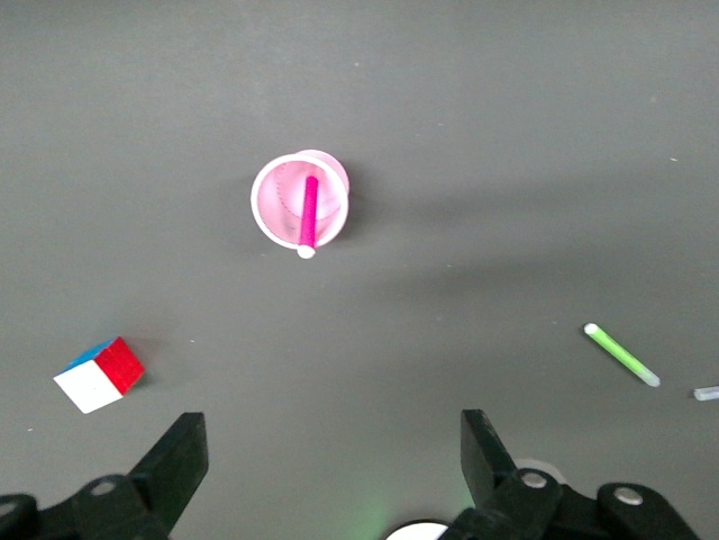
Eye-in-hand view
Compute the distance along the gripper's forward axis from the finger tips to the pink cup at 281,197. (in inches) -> 13.6 inches forward.
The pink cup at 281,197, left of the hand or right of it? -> Left, that's it.
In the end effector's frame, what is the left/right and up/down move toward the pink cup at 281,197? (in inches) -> Move 3.3 inches left and 4.8 inches up.
